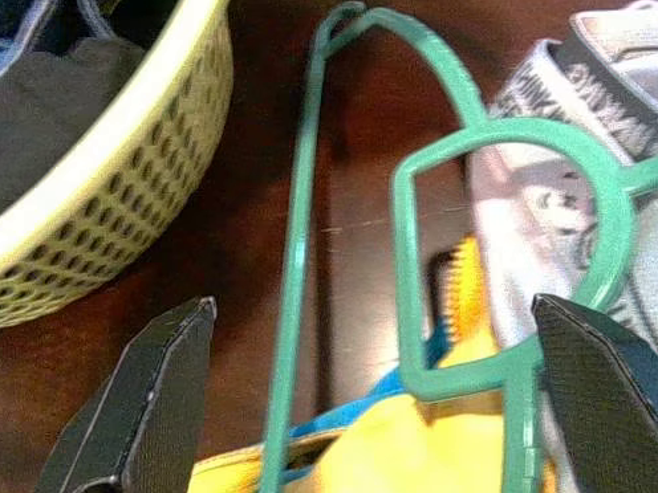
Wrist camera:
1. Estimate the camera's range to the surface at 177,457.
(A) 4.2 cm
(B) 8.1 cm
(B) 8.1 cm
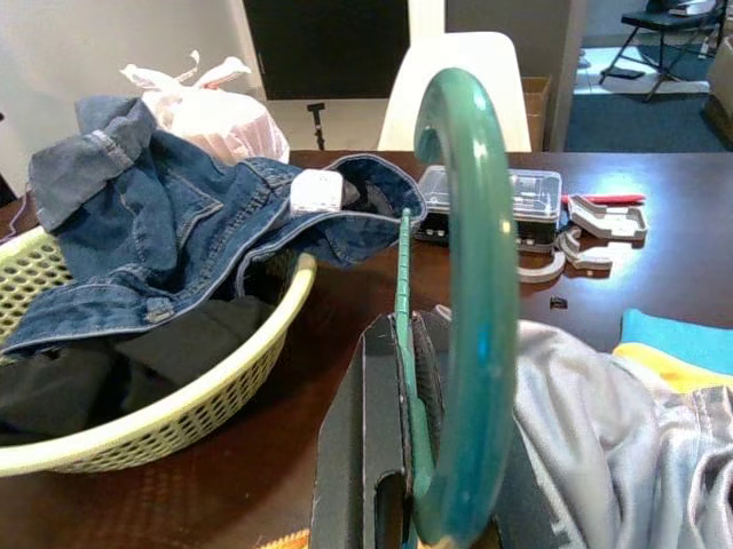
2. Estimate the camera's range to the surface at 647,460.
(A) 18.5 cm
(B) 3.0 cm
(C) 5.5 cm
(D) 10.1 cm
(A) 18.5 cm
